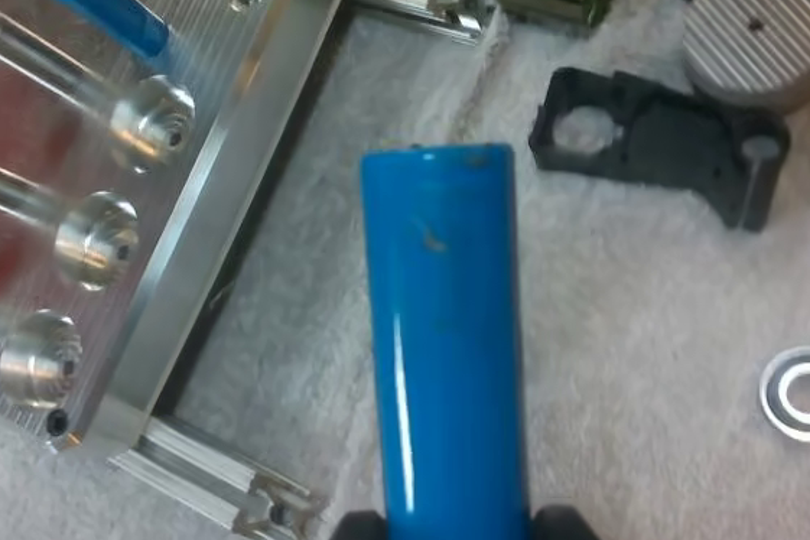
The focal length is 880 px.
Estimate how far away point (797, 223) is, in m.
0.304
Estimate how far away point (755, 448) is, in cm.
29.4
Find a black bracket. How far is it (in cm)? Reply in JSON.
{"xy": [696, 145], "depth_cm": 31.1}
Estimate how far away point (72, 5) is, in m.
0.315
